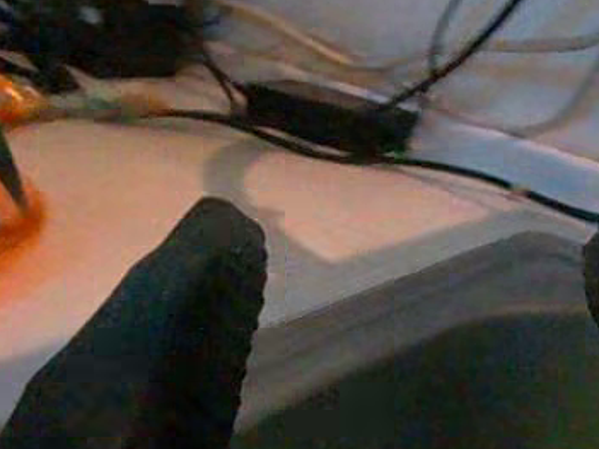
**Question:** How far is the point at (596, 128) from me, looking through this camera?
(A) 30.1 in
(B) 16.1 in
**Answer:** (B)

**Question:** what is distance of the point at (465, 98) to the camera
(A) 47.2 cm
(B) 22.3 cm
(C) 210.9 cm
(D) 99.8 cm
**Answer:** (A)

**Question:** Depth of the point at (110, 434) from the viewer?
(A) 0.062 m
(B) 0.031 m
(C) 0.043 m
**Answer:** (A)

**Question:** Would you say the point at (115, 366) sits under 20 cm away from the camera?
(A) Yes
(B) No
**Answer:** (A)

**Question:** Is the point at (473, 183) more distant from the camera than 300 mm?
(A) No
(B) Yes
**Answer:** (B)

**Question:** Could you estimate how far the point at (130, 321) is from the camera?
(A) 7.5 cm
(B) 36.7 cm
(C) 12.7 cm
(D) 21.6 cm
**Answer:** (A)

